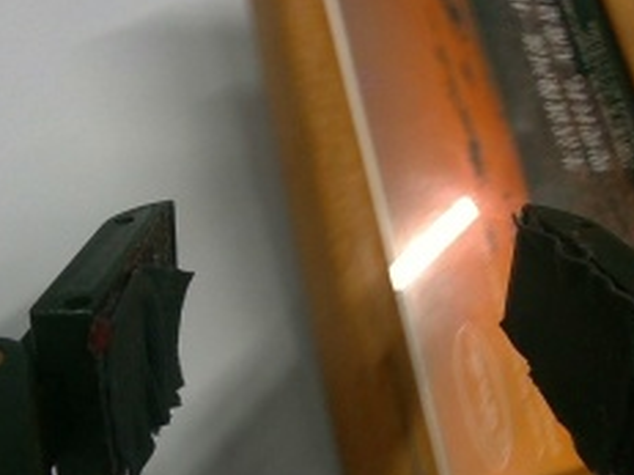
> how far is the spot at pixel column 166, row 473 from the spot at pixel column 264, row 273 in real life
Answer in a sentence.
It comes to 0.055 m.
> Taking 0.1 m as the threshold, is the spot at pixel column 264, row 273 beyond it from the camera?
Yes.
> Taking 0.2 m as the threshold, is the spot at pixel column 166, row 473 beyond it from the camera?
No.
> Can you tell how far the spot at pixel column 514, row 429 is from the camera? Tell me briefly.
Close to 0.128 m.
